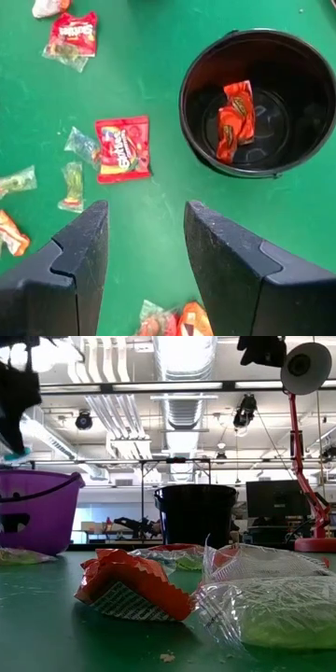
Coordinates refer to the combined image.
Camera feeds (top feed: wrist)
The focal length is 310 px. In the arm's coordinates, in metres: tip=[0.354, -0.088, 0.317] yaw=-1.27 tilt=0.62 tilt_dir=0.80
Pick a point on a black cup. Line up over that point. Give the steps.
Black cup: pixel (259, 101)
Going straight down, the gripper lands at: (208, 220)
Gap right in the image: about 0.073 m
Gap up in the image: about 0.154 m
Image right, in the arm's axes = (cos(yaw), sin(yaw)) = (cos(-1.27), sin(-1.27)) = (0.296, -0.955)
Image up, in the arm's axes = (-sin(yaw), cos(yaw)) = (0.955, 0.296)
Move = gap right * image right + gap up * image up = 0.073 * (0.296, -0.955) + 0.154 * (0.955, 0.296) = (0.169, -0.024) m
Goal = tip + move = (0.354, -0.088) + (0.169, -0.024) = (0.523, -0.112) m
Distance to move = sqrt(0.169^2 + (-0.024)^2) = 0.171 m
Lined up before moving (within 0.02 m)? 0.171 >= 0.02, so no
